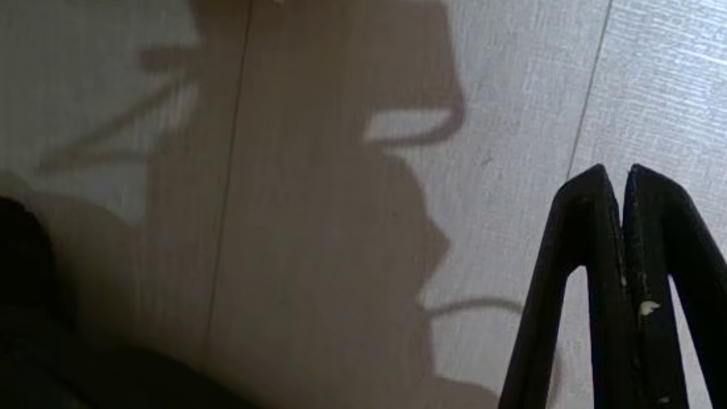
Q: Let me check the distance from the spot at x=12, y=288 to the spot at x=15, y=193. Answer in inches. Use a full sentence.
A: The actual distance between the spot at x=12, y=288 and the spot at x=15, y=193 is close to 2.4 inches.
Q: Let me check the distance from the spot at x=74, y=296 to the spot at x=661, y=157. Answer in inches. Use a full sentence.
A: The actual distance between the spot at x=74, y=296 and the spot at x=661, y=157 is close to 15.0 inches.
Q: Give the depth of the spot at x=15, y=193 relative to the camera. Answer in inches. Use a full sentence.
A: The estimated depth of the spot at x=15, y=193 from the camera is 22.7 inches.
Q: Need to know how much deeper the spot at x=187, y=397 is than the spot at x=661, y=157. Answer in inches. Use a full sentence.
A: The distance from the camera to the spot at x=187, y=397 exceeds that to the spot at x=661, y=157 by 4.0 inches.
